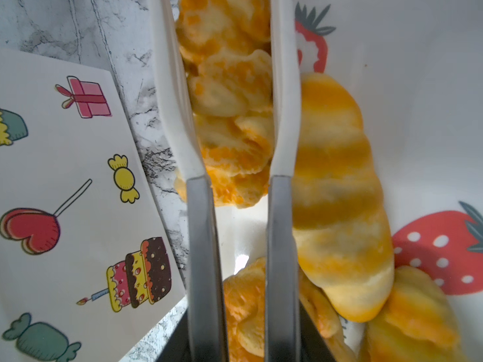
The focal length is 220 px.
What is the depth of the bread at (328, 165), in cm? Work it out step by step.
Actual span ~ 13.0 cm
Endpoints: (310, 73), (359, 321)
Apparent span = sqrt((359 - 310)**2 + (321 - 73)**2) = 253 px
Depth = focal length * actual span / apparent span = 220 * 13.0 / 253 = 11.3 cm
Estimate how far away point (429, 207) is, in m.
0.121
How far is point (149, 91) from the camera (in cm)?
19.4
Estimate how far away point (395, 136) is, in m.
0.122
